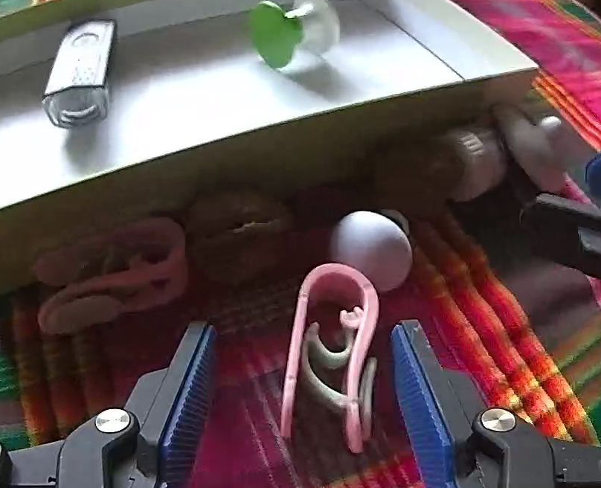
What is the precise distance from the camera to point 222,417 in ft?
0.380

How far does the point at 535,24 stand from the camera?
0.294 metres

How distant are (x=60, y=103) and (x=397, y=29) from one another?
192 millimetres

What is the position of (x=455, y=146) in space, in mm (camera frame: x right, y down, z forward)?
(55, -34, 155)

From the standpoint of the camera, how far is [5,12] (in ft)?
0.807

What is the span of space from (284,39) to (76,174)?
109 mm

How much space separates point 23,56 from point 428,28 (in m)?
0.222

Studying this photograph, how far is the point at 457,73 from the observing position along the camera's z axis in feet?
0.736

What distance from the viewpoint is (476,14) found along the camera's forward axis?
11.22 inches

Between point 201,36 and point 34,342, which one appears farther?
point 201,36

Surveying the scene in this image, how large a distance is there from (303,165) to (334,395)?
78 mm

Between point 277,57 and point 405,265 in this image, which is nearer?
point 405,265

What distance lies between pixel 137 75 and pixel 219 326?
5.30 inches

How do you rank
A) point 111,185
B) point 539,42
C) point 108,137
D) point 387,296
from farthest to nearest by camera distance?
1. point 539,42
2. point 108,137
3. point 387,296
4. point 111,185

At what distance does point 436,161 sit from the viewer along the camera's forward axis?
15.2 cm

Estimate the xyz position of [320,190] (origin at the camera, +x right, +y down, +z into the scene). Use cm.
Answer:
(0.7, -2.0, 16.7)

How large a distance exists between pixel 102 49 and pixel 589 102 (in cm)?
27.2

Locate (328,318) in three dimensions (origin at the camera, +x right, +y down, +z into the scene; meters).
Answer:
(0.008, 0.021, 0.126)

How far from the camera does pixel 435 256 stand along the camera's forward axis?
153mm

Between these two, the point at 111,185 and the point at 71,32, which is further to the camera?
the point at 71,32

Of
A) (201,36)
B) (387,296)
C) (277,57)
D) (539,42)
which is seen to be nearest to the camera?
(387,296)

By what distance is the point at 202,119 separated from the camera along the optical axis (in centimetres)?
18.3

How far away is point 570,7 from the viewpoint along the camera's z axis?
1.120 ft
